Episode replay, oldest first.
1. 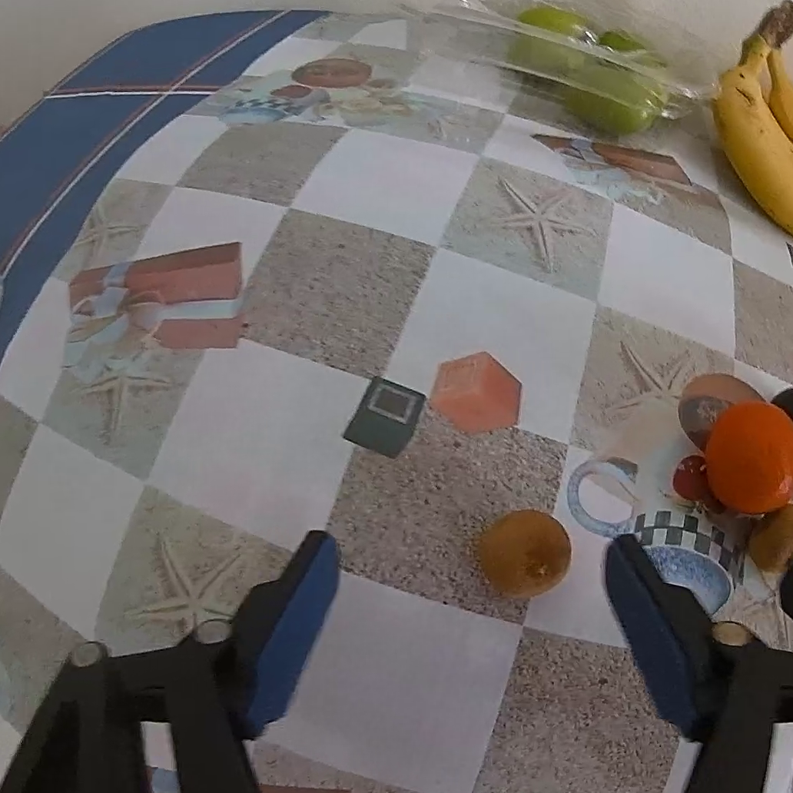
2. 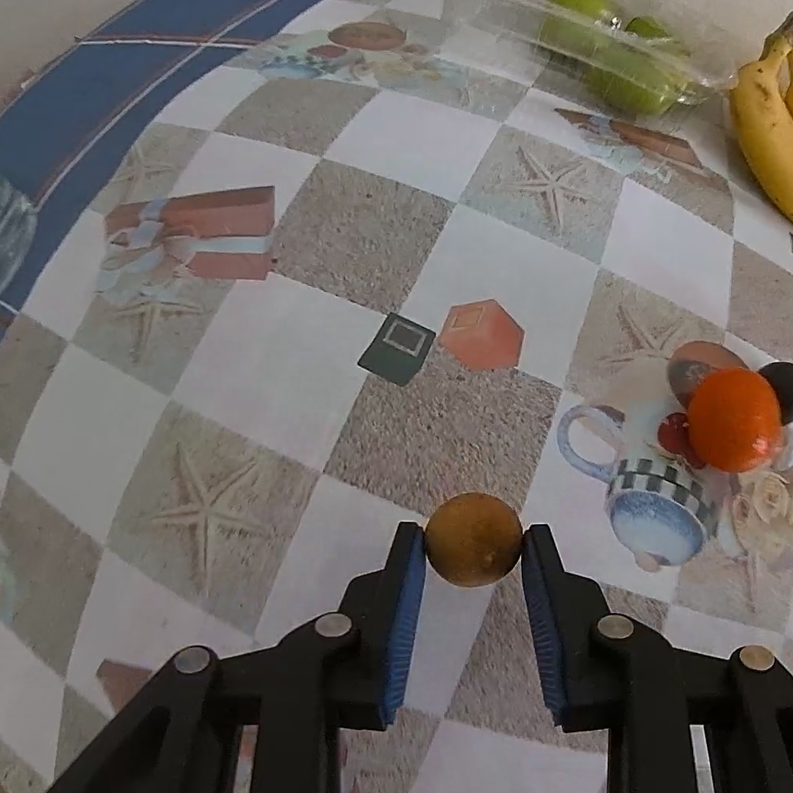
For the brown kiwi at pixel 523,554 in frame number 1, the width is 2.7 cm.
